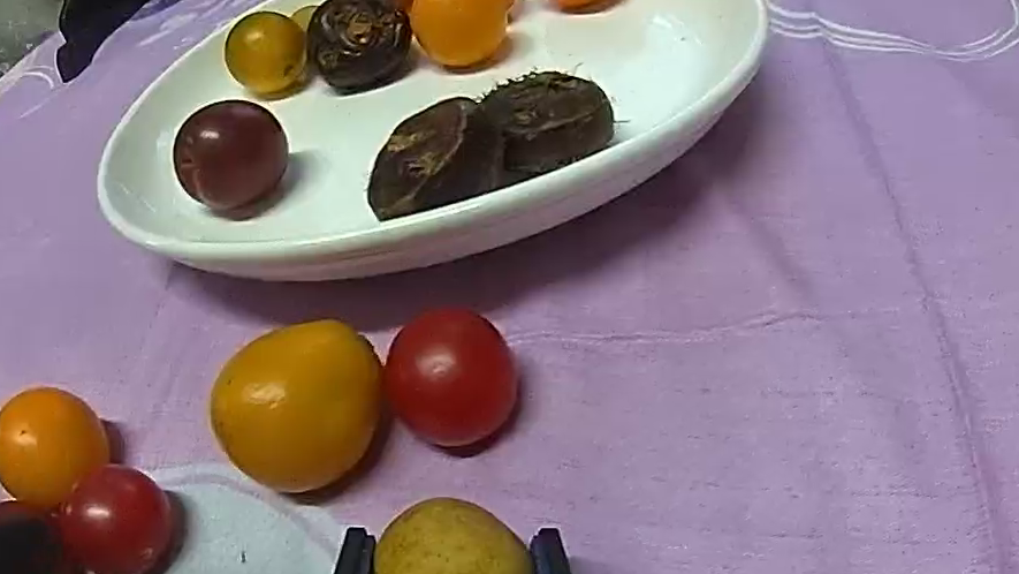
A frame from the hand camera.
Q: If this photo were flipped top-to-bottom, would the red tomato at (450, 377) appear to the right or left of the yellow-orange fruit at (297, 406)?
(1) left (2) right
A: 2
Q: Viewing this photo upside down, on which side of the yellow-orange fruit at (297, 406) does the red tomato at (450, 377) appear: left or right?
(1) left (2) right
A: 1
